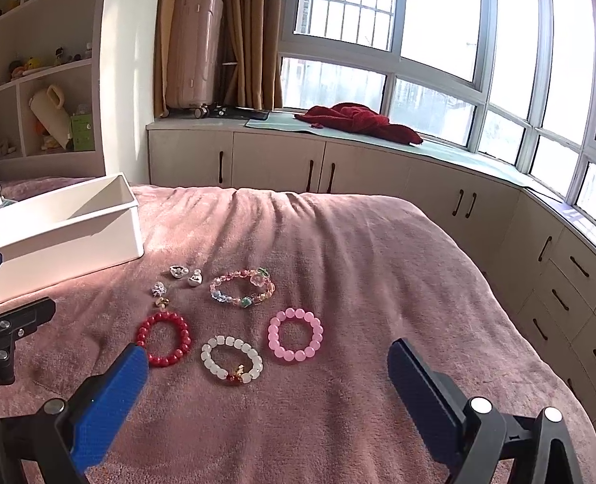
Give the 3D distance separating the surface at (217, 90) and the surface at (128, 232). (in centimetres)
116.2
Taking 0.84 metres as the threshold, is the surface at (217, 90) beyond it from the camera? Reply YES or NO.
YES
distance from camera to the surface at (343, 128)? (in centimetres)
126.1
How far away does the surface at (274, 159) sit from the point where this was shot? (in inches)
44.2
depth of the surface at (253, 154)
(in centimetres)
110.9
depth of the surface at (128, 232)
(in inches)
15.7
